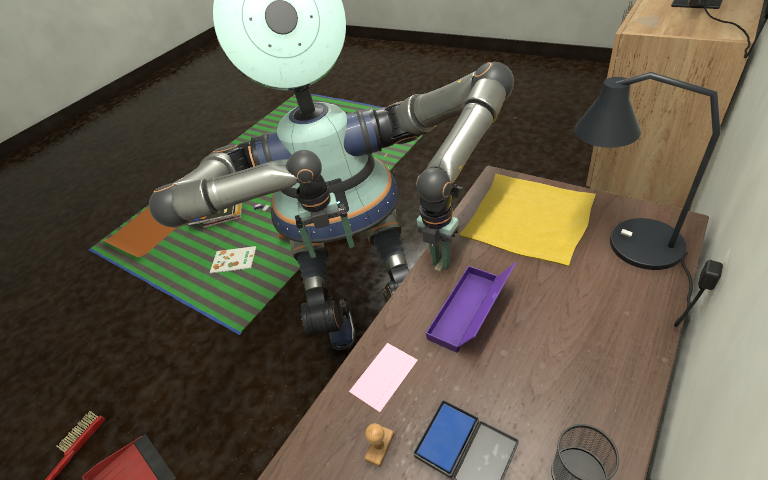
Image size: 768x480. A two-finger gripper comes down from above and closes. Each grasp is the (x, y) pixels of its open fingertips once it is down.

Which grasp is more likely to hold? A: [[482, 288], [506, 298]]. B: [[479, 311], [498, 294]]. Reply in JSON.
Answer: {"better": "A", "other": "finger_hits_object"}

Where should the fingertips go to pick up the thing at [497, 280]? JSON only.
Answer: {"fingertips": [[476, 298], [501, 308]]}

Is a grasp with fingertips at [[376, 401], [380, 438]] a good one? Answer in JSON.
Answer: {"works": false, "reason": "finger_hits_object"}

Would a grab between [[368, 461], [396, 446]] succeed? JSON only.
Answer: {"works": false, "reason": "misses"}

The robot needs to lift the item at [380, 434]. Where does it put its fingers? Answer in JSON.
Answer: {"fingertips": [[362, 445], [390, 432]]}

